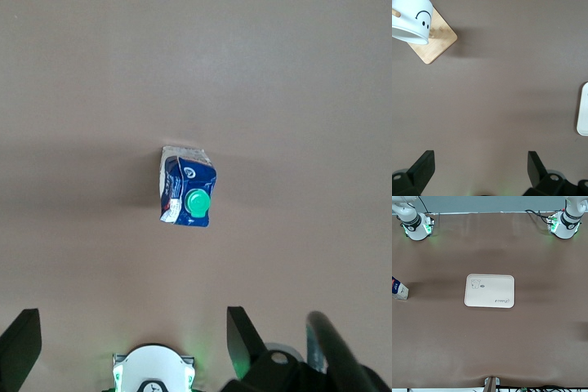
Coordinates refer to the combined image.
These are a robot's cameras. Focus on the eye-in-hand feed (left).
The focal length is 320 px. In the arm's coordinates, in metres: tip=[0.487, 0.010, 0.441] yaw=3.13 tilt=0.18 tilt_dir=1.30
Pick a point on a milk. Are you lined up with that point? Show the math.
Milk: at (186, 186)
Where the gripper would land: (157, 160)
Offset right in the image ≈ 0.043 m
Offset up in the image ≈ 0.000 m
Image right, in the arm's axes = (cos(yaw), sin(yaw)) = (cos(3.13), sin(3.13)) = (-1.000, 0.012)
Image up, in the arm's axes = (-sin(yaw), cos(yaw)) = (-0.012, -1.000)
Move = offset right × image right + offset up × image up = 0.043 × (-1.000, 0.012) + 0.000 × (-0.012, -1.000) = (-0.043, 0.001) m
Target = tip + move = (0.487, 0.010) + (-0.043, 0.001) = (0.444, 0.011) m
Length of the move = √((-0.043)² + 0.001²) = 0.043 m
Lined up (within 0.02 m)? 0.043 ≥ 0.02, so no
